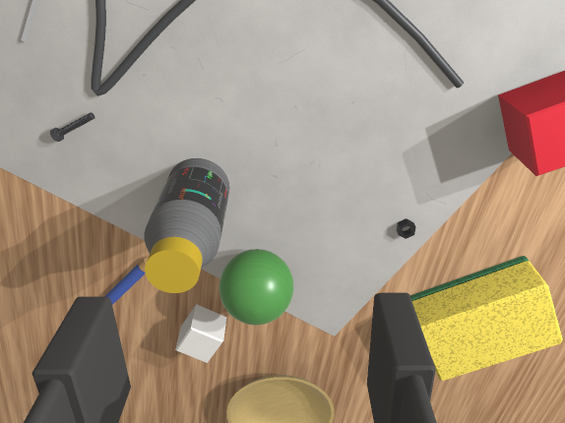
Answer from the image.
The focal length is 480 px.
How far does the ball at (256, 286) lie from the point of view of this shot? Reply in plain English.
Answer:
About 34.4 cm.
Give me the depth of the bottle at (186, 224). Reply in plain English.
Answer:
Somewhere near 28.1 cm.
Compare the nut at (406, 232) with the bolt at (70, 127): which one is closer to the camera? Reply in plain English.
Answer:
The bolt.
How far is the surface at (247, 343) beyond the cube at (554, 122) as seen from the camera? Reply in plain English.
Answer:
15.3 cm farther.
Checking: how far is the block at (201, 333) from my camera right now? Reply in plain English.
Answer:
Close to 39.6 cm.
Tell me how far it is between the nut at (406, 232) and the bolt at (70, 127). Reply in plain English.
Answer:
About 25.7 cm apart.
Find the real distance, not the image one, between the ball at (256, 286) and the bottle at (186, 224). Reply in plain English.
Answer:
Estimated: 8.6 cm.
